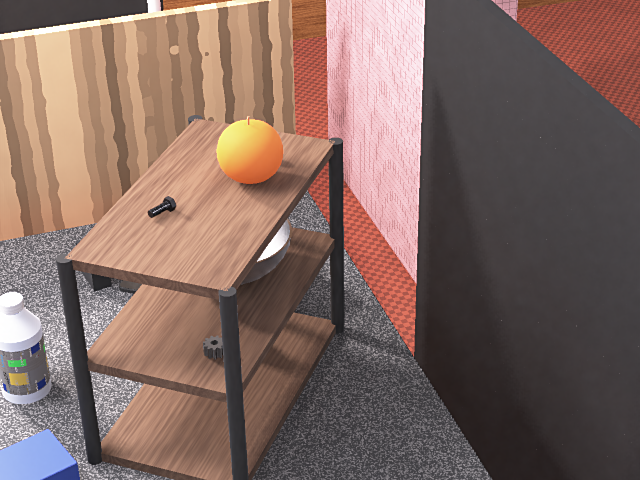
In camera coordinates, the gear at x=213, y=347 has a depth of 1.47 m.
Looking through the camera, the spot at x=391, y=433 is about 1.59 m away.
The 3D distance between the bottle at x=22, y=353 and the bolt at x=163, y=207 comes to 0.30 m.
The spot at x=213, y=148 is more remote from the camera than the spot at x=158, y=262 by 0.21 m.
